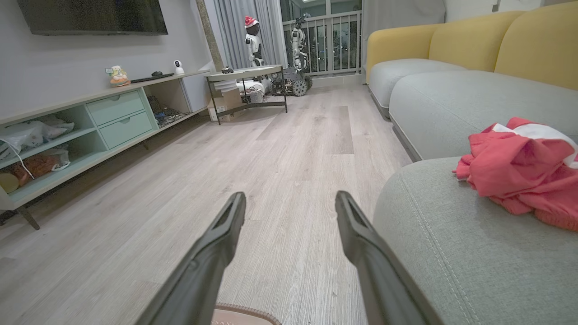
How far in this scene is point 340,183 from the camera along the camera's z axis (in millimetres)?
1098

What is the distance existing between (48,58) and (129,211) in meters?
1.219

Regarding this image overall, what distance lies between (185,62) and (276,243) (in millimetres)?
2622

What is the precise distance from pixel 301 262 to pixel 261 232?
0.208 meters

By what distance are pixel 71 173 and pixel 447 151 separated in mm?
1783

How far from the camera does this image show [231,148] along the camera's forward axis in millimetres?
1696

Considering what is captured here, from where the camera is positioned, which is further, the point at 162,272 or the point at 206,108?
the point at 206,108

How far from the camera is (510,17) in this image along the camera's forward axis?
1314 mm

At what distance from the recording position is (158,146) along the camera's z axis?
1.981m

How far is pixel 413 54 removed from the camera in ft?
8.226

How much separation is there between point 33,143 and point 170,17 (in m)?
1.996

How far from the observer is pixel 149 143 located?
211.9 centimetres

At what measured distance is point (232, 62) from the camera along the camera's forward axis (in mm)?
3647

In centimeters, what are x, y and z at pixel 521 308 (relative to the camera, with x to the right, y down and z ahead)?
(22.6, 14.2, 20.7)

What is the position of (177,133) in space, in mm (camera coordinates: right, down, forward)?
(-1125, -296, 2292)

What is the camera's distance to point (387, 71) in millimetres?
1861

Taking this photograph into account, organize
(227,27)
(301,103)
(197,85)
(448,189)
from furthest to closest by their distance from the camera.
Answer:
(227,27), (301,103), (197,85), (448,189)

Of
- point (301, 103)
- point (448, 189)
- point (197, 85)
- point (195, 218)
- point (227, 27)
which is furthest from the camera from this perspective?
point (227, 27)

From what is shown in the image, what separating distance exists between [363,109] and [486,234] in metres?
2.098

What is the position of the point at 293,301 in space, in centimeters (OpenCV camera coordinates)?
(1.3, 37.5, 60.6)

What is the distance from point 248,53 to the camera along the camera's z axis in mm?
3526

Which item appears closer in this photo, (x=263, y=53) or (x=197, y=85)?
(x=197, y=85)
